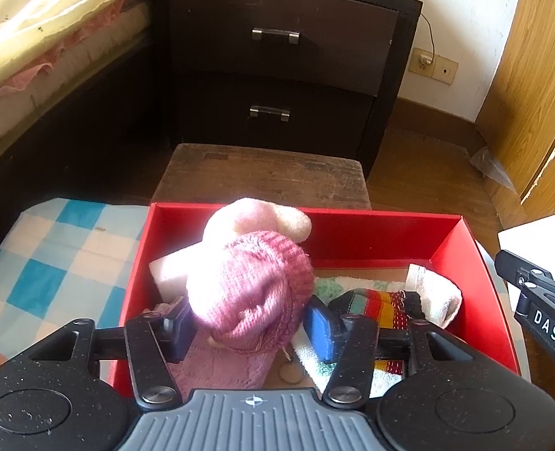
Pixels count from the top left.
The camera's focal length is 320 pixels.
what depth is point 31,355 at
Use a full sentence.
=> Point 31,355 is at a depth of 6.1 cm.
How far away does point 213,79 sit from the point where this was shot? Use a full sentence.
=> The distance from the camera to point 213,79 is 64.2 cm.
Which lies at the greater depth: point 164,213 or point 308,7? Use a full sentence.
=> Of the pair point 164,213 and point 308,7, the one farther out is point 308,7.
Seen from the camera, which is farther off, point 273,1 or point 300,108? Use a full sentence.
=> Comparing point 300,108 and point 273,1, the more distant object is point 300,108.
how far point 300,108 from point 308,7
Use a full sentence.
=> The direct distance between point 300,108 and point 308,7 works out to 23.5 cm.
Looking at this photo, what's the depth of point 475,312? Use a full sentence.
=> The camera is separated from point 475,312 by 23.3 cm.
